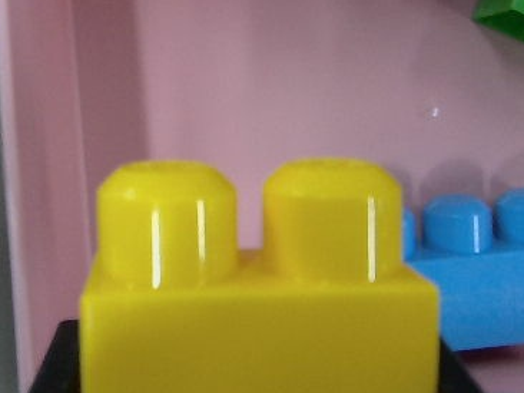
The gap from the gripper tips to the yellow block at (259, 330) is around 37mm.
